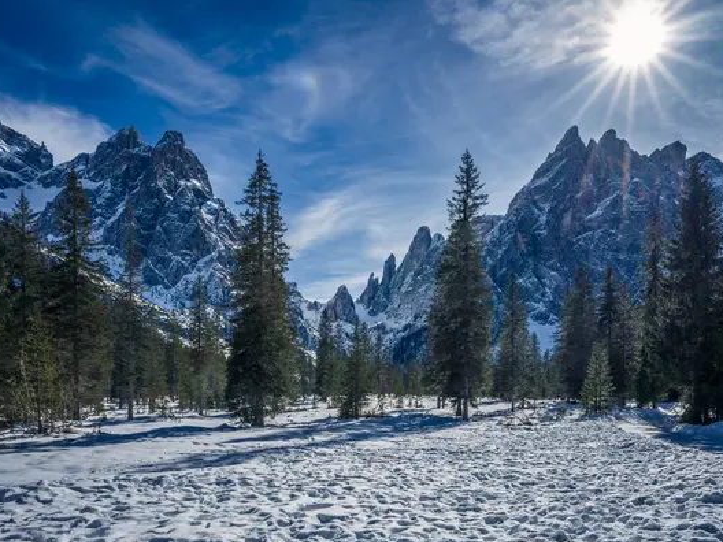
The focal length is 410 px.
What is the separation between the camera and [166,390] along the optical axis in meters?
46.4

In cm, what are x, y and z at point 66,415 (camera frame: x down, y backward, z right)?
(720, -1976, -1471)

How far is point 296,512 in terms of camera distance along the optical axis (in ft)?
20.8

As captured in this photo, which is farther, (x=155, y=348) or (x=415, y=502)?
(x=155, y=348)

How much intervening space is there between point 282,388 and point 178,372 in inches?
1743

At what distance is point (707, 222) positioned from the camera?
23.5m

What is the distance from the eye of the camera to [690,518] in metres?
5.69

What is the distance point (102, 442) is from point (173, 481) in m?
8.28

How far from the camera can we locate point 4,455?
10.4 m

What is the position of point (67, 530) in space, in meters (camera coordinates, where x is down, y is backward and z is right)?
(3.45, -5.27, -3.90)

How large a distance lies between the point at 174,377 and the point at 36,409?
1970 inches

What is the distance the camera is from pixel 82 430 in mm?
19541

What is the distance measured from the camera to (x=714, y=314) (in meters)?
22.5

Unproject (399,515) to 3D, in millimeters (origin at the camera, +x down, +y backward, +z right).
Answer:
(3778, -6290, 572)

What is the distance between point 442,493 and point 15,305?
25.9 meters

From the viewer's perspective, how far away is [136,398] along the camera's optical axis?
5393 cm

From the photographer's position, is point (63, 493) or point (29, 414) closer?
point (63, 493)

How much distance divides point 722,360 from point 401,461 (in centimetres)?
2047

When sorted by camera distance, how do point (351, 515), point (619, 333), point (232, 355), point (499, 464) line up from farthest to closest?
point (619, 333)
point (232, 355)
point (499, 464)
point (351, 515)

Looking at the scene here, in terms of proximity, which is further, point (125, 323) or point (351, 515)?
point (125, 323)

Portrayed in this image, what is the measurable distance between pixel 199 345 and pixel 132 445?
3479 centimetres

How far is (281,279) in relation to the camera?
2569 cm

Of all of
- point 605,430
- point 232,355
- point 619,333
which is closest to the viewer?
point 605,430
